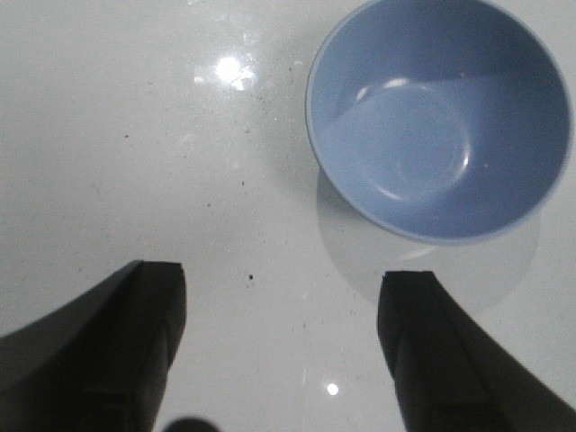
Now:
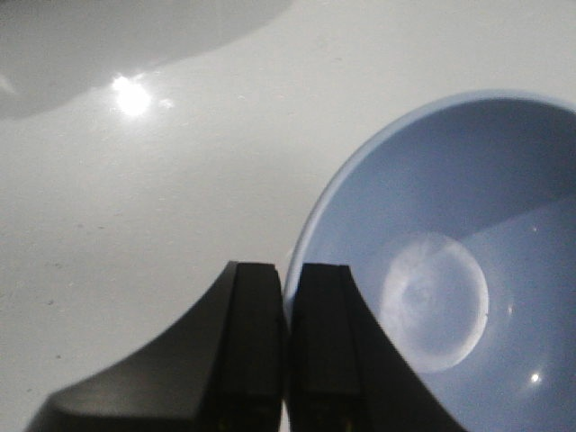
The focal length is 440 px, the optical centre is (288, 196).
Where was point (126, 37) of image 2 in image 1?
out of view
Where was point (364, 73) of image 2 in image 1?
out of view
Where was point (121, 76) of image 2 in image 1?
out of view
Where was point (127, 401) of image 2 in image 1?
on the gripper
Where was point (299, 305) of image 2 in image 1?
on the gripper
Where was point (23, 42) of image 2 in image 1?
out of view
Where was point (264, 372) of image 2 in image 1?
on the gripper
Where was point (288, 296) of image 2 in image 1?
on the gripper
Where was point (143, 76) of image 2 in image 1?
out of view
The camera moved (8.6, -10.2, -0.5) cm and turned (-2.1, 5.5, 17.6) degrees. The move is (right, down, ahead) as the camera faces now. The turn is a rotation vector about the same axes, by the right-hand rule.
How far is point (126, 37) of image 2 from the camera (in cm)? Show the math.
In image 1: out of view, so can't triangulate
Estimated depth ≈ 31.8 cm
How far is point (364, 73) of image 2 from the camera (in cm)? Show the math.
In image 1: out of view, so can't triangulate
Estimated depth ≈ 32.1 cm
